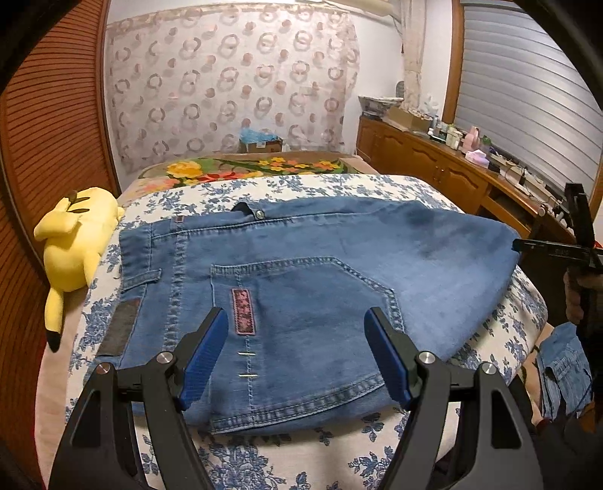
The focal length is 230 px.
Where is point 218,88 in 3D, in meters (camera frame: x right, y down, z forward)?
(-0.631, -1.347, 1.488)

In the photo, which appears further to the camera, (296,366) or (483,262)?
(483,262)

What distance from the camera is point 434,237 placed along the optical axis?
0.877ft

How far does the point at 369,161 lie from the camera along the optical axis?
200.8 cm

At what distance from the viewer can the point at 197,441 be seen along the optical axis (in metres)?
0.112

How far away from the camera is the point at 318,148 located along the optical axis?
2063 mm

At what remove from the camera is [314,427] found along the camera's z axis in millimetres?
122

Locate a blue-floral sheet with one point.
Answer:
(339, 459)

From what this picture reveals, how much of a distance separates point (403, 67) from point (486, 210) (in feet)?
5.648

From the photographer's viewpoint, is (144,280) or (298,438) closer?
(298,438)

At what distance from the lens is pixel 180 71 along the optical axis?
50.22 inches

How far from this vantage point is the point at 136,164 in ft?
5.321

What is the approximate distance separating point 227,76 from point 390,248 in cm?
197.7

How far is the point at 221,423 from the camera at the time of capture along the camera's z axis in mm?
112

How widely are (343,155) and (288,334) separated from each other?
1.588 m

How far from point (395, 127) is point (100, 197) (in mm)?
1985

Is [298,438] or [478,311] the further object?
[478,311]

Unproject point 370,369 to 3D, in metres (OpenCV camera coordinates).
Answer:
(0.053, 0.083, 0.145)
